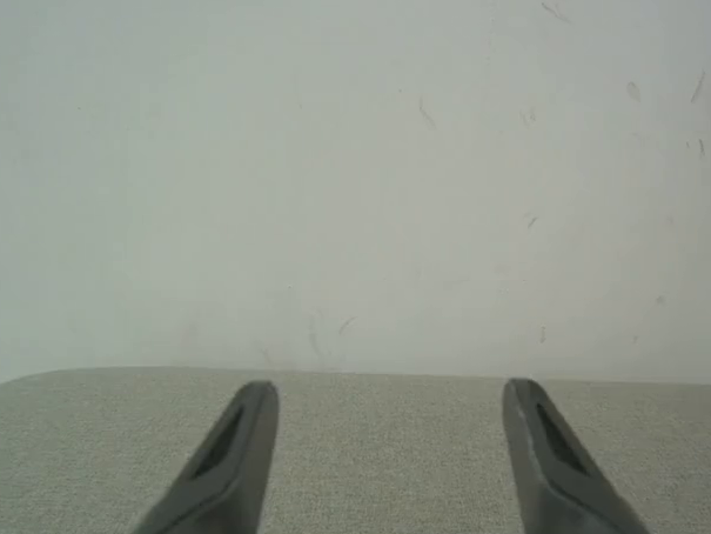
The surface at [324, 224] lies at roughly 62.1 cm from the camera.
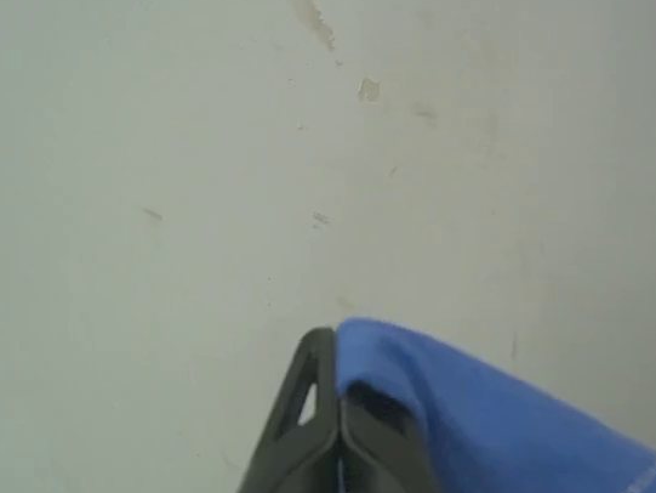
The surface at [174, 145] lies at roughly 41.2 cm from the camera.
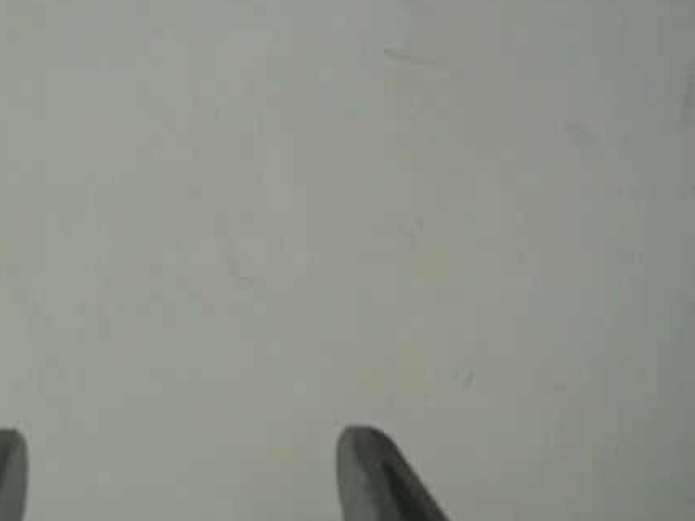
The surface at [541, 430] lies at roughly 52.0 cm from the camera.
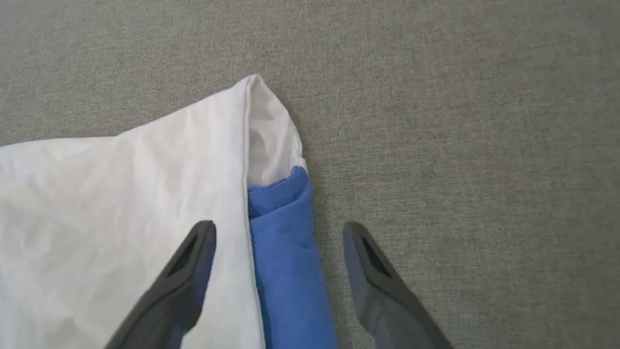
The surface at [471, 262] lies at roughly 15.6 cm from the camera.
